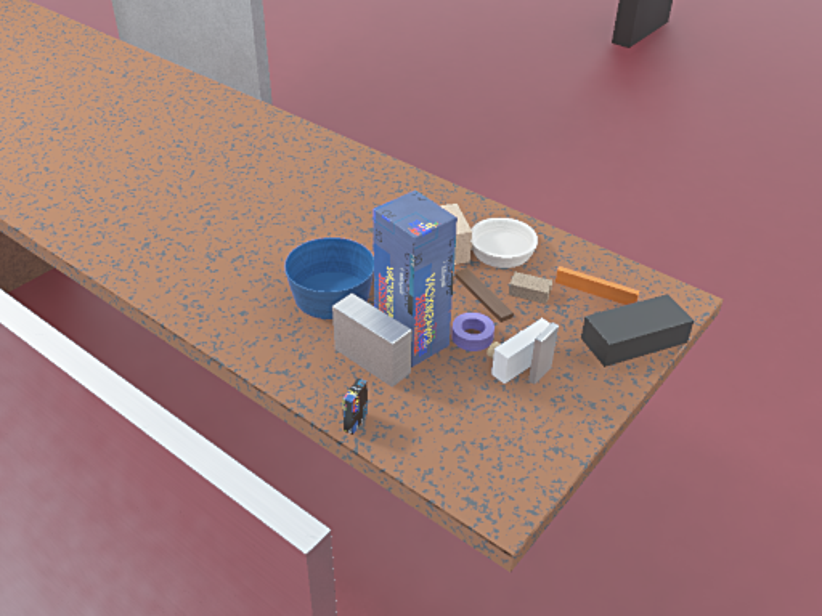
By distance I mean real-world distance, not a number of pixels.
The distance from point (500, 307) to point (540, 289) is 6.2 centimeters.
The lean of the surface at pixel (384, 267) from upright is 0 degrees.
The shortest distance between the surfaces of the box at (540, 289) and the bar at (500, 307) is 2.2 centimeters.
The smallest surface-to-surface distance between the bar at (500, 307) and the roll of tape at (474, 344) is 2.2 centimeters.
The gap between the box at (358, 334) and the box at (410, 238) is 0.8 centimeters.
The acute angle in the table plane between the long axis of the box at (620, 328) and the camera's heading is 67 degrees.
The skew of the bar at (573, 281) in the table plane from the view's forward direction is 64 degrees.
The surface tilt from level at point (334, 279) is 1 degree.
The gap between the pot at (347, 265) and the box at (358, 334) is 3.1 centimeters.
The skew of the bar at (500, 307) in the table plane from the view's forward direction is 31 degrees.
